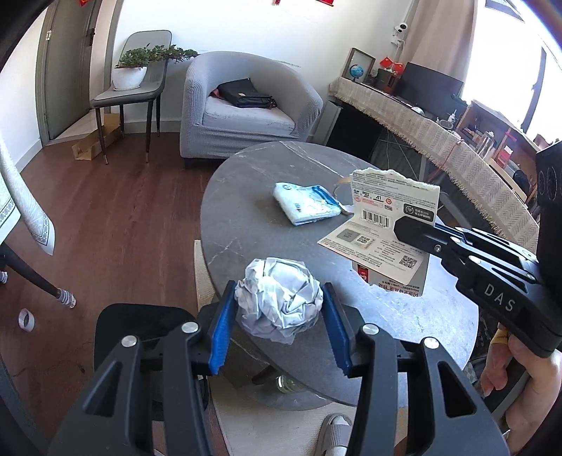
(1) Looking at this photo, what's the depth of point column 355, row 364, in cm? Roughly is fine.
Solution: Roughly 6 cm
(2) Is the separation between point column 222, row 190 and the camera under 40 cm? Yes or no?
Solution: Yes
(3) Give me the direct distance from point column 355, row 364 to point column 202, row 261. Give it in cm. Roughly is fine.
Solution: Roughly 77 cm
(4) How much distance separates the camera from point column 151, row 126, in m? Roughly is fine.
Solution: Roughly 1.29 m
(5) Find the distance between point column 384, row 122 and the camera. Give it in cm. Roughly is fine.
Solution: Roughly 104 cm
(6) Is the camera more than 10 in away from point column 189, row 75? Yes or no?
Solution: Yes
